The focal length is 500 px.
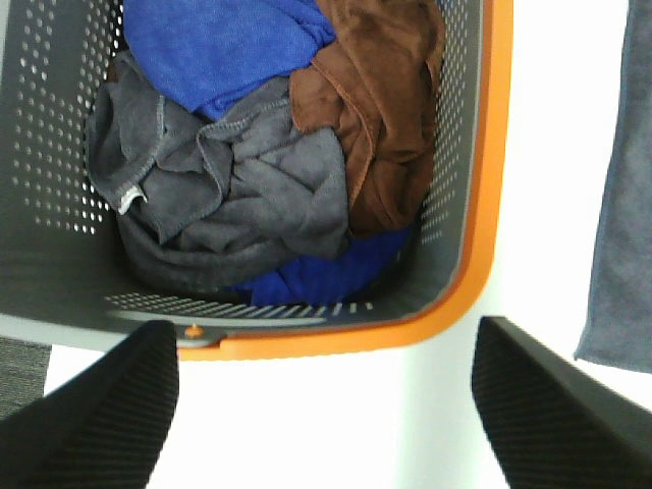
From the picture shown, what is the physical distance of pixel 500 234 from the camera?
0.41m

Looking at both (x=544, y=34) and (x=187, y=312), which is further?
(x=544, y=34)

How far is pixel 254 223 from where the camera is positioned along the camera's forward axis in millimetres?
342

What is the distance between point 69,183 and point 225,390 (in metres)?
0.20

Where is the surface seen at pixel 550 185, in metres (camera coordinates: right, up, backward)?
(0.182, 0.029, -0.407)

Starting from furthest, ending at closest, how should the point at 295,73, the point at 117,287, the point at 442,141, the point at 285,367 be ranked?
the point at 285,367 → the point at 295,73 → the point at 117,287 → the point at 442,141

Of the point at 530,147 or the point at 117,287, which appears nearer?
the point at 117,287

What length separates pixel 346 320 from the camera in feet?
0.83

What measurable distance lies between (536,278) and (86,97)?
14.35 inches

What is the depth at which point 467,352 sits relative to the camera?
0.39 meters

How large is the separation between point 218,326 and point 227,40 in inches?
8.79

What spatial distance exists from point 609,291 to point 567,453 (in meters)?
0.36

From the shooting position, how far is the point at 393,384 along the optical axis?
394 mm

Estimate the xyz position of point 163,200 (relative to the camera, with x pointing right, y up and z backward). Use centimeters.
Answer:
(-11.6, 1.6, -36.4)

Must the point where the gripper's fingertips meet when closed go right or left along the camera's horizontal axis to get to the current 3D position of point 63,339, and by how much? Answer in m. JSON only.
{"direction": "left", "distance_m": 0.113}

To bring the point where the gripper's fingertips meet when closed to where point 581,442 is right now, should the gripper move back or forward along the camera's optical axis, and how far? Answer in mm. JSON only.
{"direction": "back", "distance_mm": 44}

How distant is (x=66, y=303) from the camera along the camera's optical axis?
267 millimetres

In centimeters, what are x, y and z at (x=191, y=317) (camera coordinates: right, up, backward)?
(-7.2, -5.1, -27.1)

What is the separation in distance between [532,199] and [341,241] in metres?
0.17

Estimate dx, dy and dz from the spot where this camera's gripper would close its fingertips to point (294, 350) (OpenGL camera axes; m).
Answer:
(-0.012, -0.023, -0.092)

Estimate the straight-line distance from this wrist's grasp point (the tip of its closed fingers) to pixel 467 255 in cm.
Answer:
11.5

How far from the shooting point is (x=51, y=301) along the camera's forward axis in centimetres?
26.3

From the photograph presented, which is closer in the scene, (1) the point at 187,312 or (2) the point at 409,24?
(1) the point at 187,312

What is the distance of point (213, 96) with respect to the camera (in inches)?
14.27

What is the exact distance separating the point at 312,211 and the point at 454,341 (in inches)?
6.45

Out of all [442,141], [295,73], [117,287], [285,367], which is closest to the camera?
[442,141]

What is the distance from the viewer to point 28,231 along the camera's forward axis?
0.30 m
